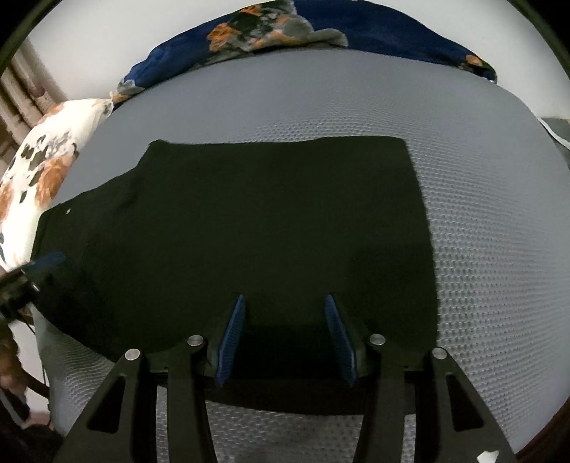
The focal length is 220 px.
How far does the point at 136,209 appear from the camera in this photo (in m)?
0.18

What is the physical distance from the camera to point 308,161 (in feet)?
0.54

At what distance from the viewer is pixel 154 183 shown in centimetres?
19.1

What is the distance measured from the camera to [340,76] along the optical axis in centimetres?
23.9

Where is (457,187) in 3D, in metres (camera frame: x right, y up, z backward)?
(0.151, 0.047, -0.142)

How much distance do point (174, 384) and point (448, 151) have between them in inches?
10.30

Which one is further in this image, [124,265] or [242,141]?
[242,141]

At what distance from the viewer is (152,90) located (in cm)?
39.0

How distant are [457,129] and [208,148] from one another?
11.00 inches

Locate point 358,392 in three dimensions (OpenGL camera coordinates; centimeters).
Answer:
(4.2, -8.6, -9.7)

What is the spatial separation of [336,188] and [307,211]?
28mm

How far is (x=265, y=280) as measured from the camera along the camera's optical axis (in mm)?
133

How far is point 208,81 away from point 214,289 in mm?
385

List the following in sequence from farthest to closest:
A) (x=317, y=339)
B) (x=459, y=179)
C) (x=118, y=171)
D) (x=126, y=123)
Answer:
(x=126, y=123) > (x=118, y=171) > (x=459, y=179) > (x=317, y=339)

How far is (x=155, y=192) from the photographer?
185 mm

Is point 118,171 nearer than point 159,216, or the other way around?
point 159,216

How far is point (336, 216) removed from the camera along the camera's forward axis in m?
0.14
